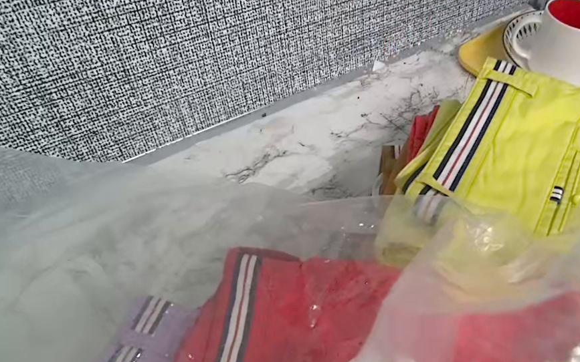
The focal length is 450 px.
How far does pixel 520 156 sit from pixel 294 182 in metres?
0.23

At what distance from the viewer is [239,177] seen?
0.50 metres

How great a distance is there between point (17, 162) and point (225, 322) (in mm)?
314

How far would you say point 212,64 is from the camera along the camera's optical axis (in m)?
0.55

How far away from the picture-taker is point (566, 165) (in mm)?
361

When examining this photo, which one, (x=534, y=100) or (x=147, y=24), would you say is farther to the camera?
(x=147, y=24)

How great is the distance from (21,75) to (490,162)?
436 mm

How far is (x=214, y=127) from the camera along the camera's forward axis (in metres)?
0.55

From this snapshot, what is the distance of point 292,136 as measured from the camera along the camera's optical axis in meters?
0.54

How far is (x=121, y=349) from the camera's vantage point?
1.190 feet

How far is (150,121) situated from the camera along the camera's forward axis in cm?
54.6

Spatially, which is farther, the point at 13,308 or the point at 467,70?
the point at 467,70

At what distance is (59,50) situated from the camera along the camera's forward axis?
465 mm

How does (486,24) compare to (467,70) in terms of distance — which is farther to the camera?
(486,24)

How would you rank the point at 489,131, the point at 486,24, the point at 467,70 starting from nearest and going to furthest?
the point at 489,131
the point at 467,70
the point at 486,24

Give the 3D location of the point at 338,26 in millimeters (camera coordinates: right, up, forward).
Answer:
(71, 194, 610)

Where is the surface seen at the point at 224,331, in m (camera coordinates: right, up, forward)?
(-0.042, -0.096, 0.305)

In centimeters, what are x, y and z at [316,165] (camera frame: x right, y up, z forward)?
(3.4, 1.5, 51.0)

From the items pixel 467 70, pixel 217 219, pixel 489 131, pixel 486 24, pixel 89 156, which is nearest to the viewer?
pixel 489 131

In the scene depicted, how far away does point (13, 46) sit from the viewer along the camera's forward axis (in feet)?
1.46

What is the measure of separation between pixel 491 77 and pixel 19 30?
17.07 inches

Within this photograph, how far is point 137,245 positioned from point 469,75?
477 mm

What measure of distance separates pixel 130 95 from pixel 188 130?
0.08 m
